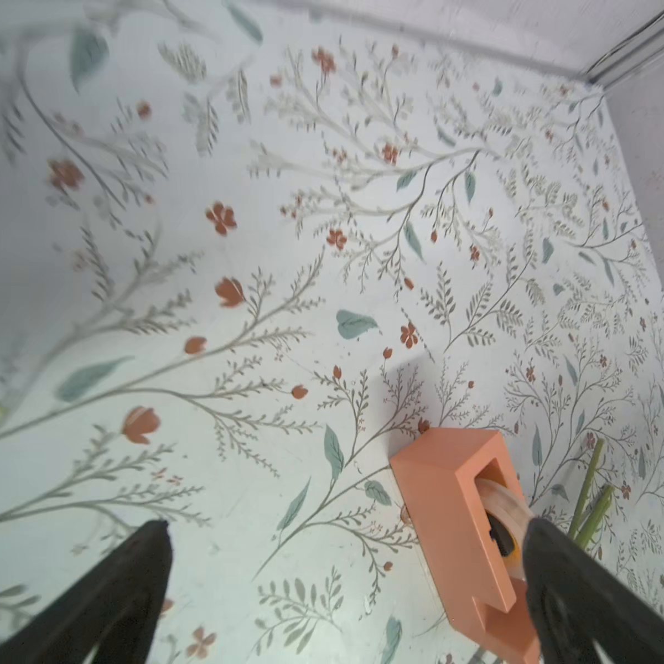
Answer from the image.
Query: How far forward of the tool tip is the tape roll, along the tool axis?
Result: ~2.8 inches
Query: How far off are the gripper fingertips from the orange dispenser?
Result: ~4.8 inches
Query: Is the tape roll rightward of where the gripper currently is?
Result: yes
